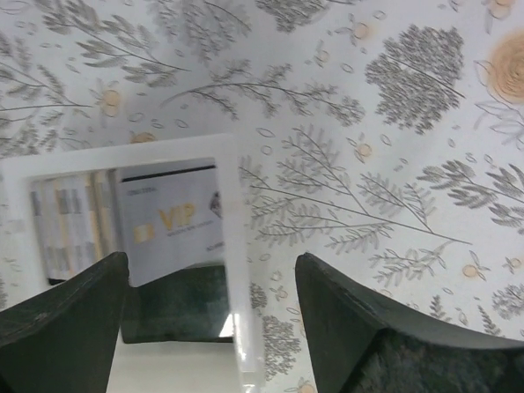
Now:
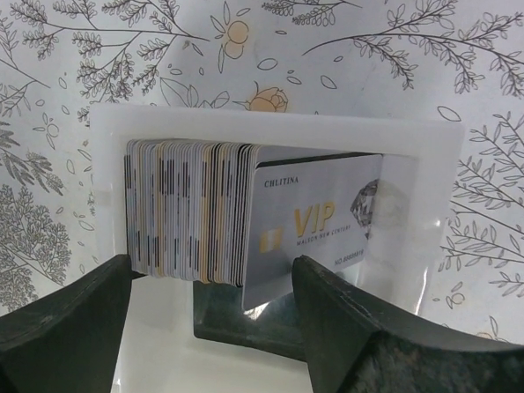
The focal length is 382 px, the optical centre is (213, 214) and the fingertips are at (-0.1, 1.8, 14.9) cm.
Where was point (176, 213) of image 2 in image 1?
[74, 227]
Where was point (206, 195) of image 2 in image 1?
[92, 209]
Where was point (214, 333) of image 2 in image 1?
[139, 336]
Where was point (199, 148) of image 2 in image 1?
[81, 177]
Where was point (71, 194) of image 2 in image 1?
[1, 243]
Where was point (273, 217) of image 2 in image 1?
[141, 216]
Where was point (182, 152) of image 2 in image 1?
[70, 182]
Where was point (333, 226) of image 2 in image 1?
[196, 221]
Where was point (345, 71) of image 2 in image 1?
[191, 114]
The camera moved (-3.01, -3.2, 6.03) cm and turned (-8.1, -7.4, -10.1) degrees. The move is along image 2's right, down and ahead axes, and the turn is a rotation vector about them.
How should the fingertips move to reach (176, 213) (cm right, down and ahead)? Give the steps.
Match in image 1: (74, 227)
Lens distortion: small
Corrected for the turn = (74, 227) rotated by (8.1, 7.4, 10.1) degrees = (131, 154)
Parallax in y = 154 − 213 = -59 px
Pixels from centre = 154 − 214 = -60 px
Depth = (focal length × move down − pixels from centre × move ahead) / parallax = (382 × (-3.2) − (-60) × 6.03) / (-59) = (-1222.4 − (-361.8)) / (-59) = -860.6 / (-59) = 14.6 cm
Right of the camera = (x − centre x) × depth / focal length = (176 − 213) × 14.6 / 382 = -1.4 cm
Down from the camera = (y − centre y) × depth / focal length = (213 − 214) × 14.6 / 382 = 0.0 cm
From the fingertips = (right, down, depth) − fingertips = (-1.4, 0.0, 14.6) − (-0.1, 1.8, 14.9) = (-1.3, -1.8, -0.3) cm
Between the fingers? maybe
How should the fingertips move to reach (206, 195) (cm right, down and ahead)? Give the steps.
Match in image 1: (92, 209)
Lens distortion: small
Corrected for the turn = (92, 209) rotated by (8.1, 7.4, 10.1) degrees = (150, 139)
Parallax in x = 150 − 206 = -56 px
Pixels from centre = 150 − 213 = -63 px
Depth = (focal length × move right − pixels from centre × move ahead) / parallax = (382 × (-3.01) − (-63) × 6.03) / (-56) = (-1149.82 − (-379.89)) / (-56) = -769.93 / (-56) = 13.7 cm
Right of the camera = (x − centre x) × depth / focal length = (206 − 213) × 13.7 / 382 = -0.3 cm
Down from the camera = (y − centre y) × depth / focal length = (195 − 214) × 13.7 / 382 = -0.7 cm
From the fingertips = (right, down, depth) − fingertips = (-0.3, -0.7, 13.7) − (-0.1, 1.8, 14.9) = (-0.2, -2.5, -1.2) cm
Between the fingers? no
